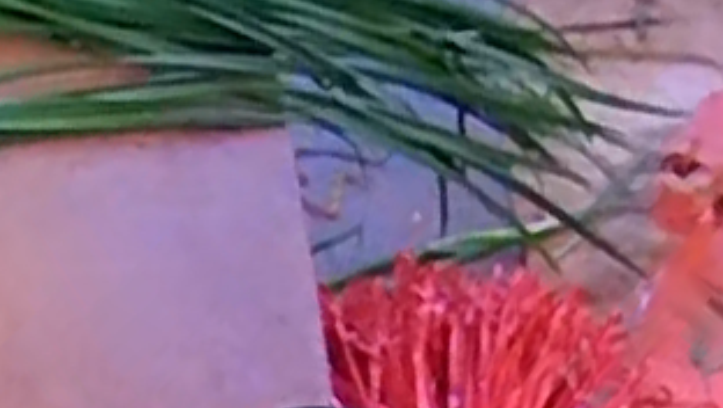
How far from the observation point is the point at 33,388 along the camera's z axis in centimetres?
63.1

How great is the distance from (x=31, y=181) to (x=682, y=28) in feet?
3.474

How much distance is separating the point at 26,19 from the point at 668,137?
80.1cm

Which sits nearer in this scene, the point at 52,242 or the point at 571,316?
the point at 52,242

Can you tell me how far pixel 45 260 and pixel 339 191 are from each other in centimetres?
57.0

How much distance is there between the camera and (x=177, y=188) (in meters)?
0.724

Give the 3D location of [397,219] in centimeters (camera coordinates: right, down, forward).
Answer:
(3.1, 1.3, 123.0)

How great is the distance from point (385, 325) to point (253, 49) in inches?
11.26

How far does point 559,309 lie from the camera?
104.3 centimetres

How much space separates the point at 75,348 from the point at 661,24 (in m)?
1.098

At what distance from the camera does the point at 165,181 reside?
72.5 cm

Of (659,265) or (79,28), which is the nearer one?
(79,28)

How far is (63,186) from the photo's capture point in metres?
0.710

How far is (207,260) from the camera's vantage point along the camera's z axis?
69.8cm

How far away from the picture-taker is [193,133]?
0.755 m

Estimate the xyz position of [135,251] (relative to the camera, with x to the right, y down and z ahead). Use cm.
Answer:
(-11.1, 2.3, 69.1)

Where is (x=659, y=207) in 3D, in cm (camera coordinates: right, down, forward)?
(26.6, 0.3, 127.1)

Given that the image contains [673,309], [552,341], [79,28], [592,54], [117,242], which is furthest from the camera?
[592,54]

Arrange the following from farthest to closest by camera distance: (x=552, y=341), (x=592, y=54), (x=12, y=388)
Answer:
(x=592, y=54) > (x=552, y=341) > (x=12, y=388)

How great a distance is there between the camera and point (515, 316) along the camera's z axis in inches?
40.92

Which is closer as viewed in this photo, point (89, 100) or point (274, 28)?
point (89, 100)

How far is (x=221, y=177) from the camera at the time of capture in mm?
736

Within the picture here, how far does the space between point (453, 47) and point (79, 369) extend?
34.9cm
